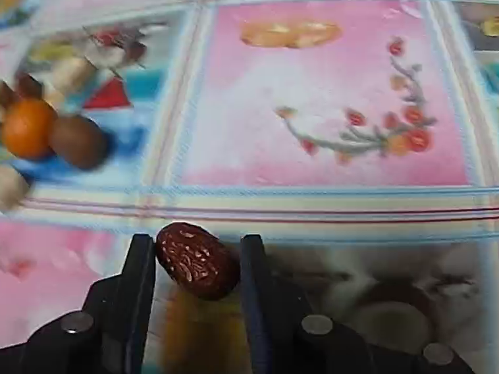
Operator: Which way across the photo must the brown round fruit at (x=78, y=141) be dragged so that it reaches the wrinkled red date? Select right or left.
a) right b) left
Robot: a
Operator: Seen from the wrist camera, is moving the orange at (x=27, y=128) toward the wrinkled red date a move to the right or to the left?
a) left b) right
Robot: b
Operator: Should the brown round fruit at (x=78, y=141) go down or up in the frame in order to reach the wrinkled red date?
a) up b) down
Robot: b
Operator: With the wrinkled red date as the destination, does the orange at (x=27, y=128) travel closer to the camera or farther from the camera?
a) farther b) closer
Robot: b
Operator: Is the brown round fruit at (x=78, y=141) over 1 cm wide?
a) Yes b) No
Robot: a
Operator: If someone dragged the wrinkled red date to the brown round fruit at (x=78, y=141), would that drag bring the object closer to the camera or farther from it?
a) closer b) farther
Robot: b
